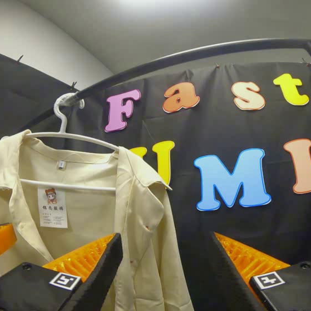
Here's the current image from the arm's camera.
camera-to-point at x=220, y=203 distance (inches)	29.5
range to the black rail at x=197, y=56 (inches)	7.8
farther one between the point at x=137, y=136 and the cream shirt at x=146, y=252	point at x=137, y=136
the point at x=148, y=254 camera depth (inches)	10.5
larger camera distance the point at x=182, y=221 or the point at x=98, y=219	point at x=182, y=221
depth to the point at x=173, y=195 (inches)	33.5
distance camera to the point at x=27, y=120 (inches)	38.2
